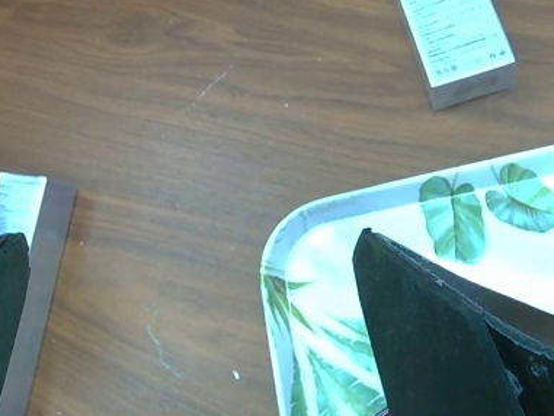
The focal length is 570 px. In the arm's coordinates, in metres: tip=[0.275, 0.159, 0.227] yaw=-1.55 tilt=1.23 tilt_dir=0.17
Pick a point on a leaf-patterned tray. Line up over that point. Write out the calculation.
Leaf-patterned tray: at (543, 224)
Going straight down, the gripper lands at: (336, 311)
Error right in the picture ≈ 0.112 m
Error up in the picture ≈ 0.040 m
Picture right, in the arm's axes = (cos(yaw), sin(yaw)) = (cos(-1.55), sin(-1.55)) = (0.021, -1.000)
Picture up, in the arm's axes = (-sin(yaw), cos(yaw)) = (1.000, 0.021)
Move = error right × picture right + error up × picture up = 0.112 × (0.021, -1.000) + 0.040 × (1.000, 0.021) = (0.042, -0.111) m
Goal = tip + move = (0.275, 0.159) + (0.042, -0.111) = (0.317, 0.048) m
Length of the move = √(0.042² + (-0.111)²) = 0.119 m
Lined up before the move (within 0.02 m)? 0.119 ≥ 0.02, so no
